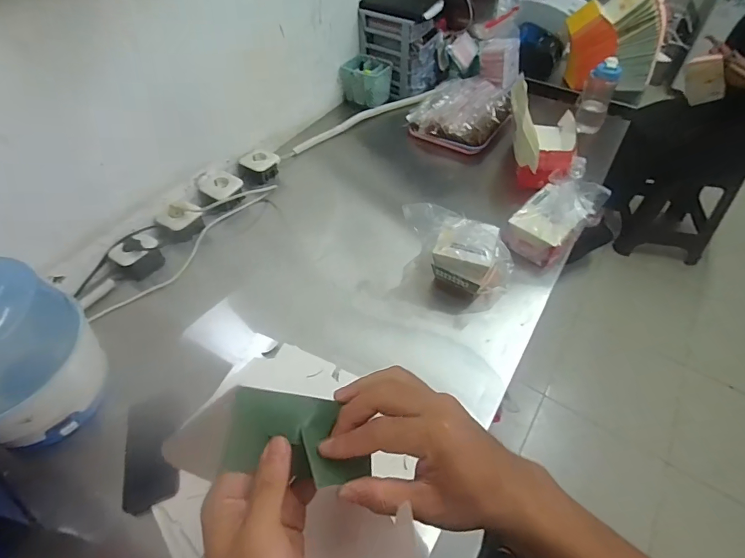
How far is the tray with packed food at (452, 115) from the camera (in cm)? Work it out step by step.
Edges: (407, 115), (510, 115)
True span ≈ 30.2 cm
Span in pixels = 510 − 407 = 103 px
Focal length ≈ 420 px
Depth = focal length × true span / span in pixels = 420 × 30.2 / 103 = 123.1 cm
